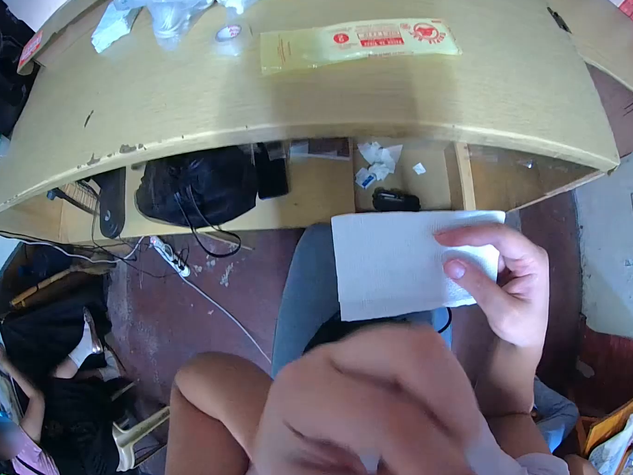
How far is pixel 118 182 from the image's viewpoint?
748 mm

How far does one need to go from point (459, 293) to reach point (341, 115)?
0.569 ft

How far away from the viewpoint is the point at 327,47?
22.7 cm

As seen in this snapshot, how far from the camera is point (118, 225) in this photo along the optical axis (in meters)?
0.744

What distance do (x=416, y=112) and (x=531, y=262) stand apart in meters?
0.155

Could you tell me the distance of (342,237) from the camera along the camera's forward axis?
19.7 cm

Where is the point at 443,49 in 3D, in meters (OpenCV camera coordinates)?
(0.121, -0.193, 0.219)

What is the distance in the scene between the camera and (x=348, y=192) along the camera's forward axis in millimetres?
698

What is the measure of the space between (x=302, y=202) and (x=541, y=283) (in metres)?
0.604

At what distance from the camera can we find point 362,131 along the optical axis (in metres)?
0.238

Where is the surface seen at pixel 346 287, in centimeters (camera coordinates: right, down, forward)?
(2.1, 3.6, 20.2)

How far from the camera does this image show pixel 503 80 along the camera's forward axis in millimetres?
214

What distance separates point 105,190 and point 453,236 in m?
0.984

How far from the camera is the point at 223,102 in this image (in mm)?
237

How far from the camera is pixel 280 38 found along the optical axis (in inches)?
9.15

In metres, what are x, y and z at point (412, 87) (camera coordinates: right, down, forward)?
(0.083, -0.137, 0.221)
